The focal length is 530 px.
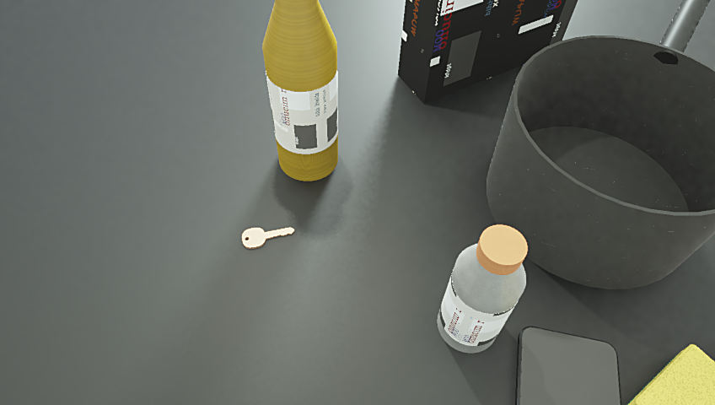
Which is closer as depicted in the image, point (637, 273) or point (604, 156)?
point (637, 273)

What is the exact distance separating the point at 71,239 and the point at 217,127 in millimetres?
178

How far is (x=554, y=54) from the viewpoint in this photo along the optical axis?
0.482 meters

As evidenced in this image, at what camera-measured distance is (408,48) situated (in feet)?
1.879

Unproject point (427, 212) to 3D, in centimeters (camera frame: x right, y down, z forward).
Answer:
(6.7, 0.9, 50.4)

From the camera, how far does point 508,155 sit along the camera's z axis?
44.6 cm

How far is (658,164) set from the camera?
54.0 centimetres

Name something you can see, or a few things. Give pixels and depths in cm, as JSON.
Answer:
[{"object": "key", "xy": [260, 236], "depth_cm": 48.0}, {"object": "pot", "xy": [616, 148], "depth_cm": 55.3}, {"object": "bottle", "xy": [483, 289], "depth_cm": 35.1}]

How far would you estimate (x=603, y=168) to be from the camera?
536mm

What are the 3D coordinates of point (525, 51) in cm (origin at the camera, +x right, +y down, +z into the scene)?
(19.4, -17.4, 61.5)

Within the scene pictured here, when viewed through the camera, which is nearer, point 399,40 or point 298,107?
point 298,107

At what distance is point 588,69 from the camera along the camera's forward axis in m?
0.510

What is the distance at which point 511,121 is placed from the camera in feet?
1.423

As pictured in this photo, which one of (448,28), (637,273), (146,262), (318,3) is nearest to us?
(318,3)

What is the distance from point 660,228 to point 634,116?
19.7cm

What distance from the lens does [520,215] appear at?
45.4cm

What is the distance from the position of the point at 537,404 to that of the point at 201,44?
0.531 meters

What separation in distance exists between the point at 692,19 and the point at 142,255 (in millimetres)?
542
